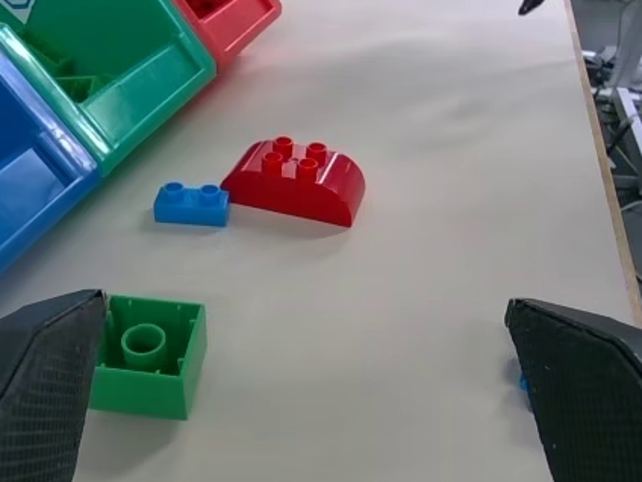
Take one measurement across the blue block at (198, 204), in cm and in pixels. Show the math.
Real size ≈ 3.1 cm
Endpoints: (155, 201), (227, 207)
Size in the image = √((227 − 155)² + (207 − 201)²) = 72 px
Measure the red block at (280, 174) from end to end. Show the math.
Real size ≈ 5.7 cm
Endpoints: (236, 165), (364, 191)
Size in the image = √((364 − 236)² + (191 − 165)²) = 131 px
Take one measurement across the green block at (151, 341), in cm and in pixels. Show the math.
Real size ≈ 3.4 cm
Endpoints: (143, 414), (157, 301)
Size in the image = √((157 − 143)² + (414 − 301)²) = 114 px
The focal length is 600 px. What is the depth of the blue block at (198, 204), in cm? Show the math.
Depth = focal length × real size / size in the image = 600 × 3.1 / 72 = 25.8 cm
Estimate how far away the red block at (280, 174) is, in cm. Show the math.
Depth = focal length × real size / size in the image = 600 × 5.7 / 131 = 26.1 cm
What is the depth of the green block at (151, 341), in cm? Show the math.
Depth = focal length × real size / size in the image = 600 × 3.4 / 114 = 17.9 cm
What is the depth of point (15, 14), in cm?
34.1
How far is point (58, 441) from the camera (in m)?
0.08
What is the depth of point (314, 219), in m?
0.26
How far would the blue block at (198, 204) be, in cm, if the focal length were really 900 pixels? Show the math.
Depth = focal length × real size / size in the image = 900 × 3.1 / 72 = 38.8 cm
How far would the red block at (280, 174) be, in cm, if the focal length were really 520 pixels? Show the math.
Depth = focal length × real size / size in the image = 520 × 5.7 / 131 = 22.6 cm
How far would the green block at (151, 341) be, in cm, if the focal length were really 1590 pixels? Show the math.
Depth = focal length × real size / size in the image = 1590 × 3.4 / 114 = 47.4 cm
